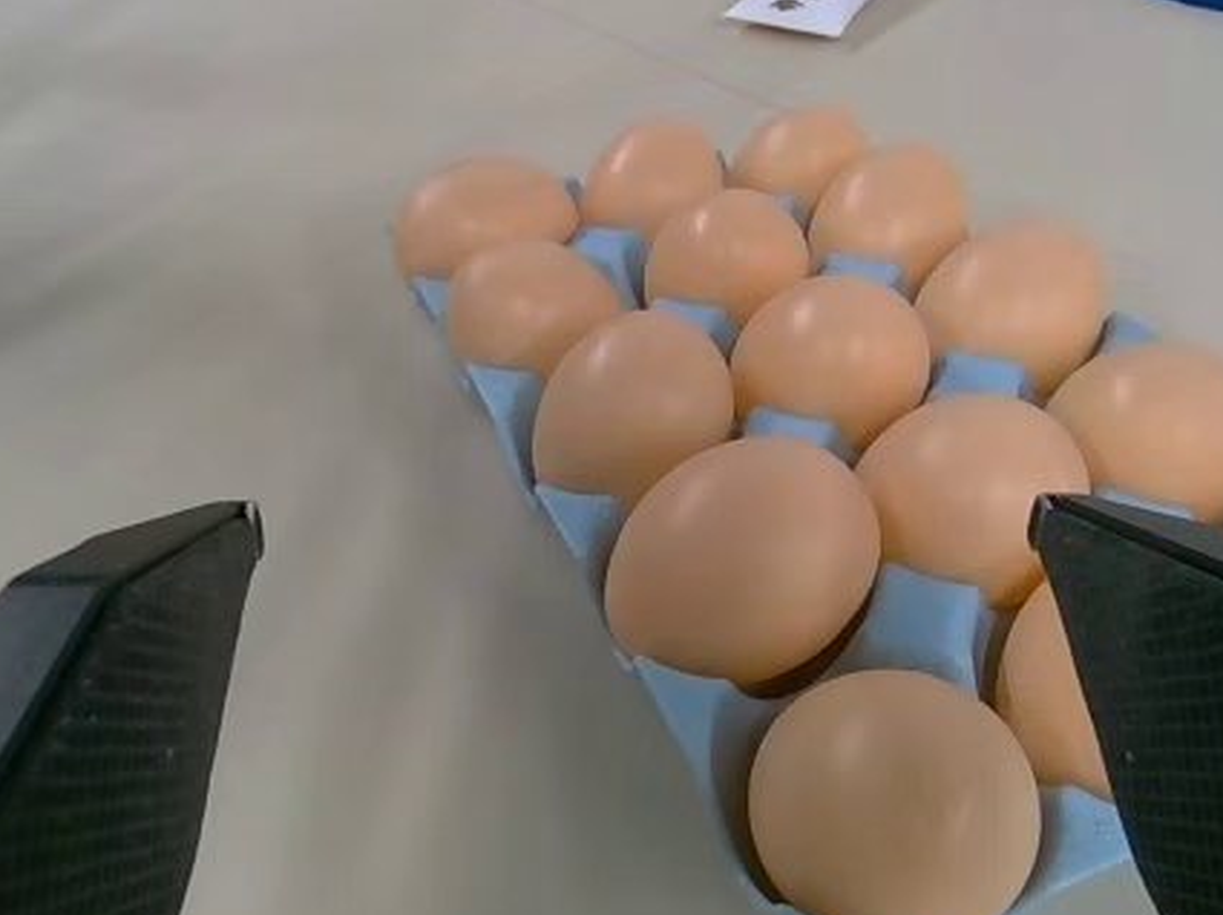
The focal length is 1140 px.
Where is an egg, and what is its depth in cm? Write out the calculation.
Location: (893, 795)
Edge pixels: (754, 759), (1036, 853)
Span in the image = √((1036 − 754)² + (853 − 759)²) = 297 px
Actual span ≈ 4.1 cm
Depth = focal length × actual span / span in the image = 1140 × 4.1 / 297 = 15.7 cm
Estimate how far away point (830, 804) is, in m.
0.163
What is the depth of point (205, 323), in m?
0.337
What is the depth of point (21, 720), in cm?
6.3
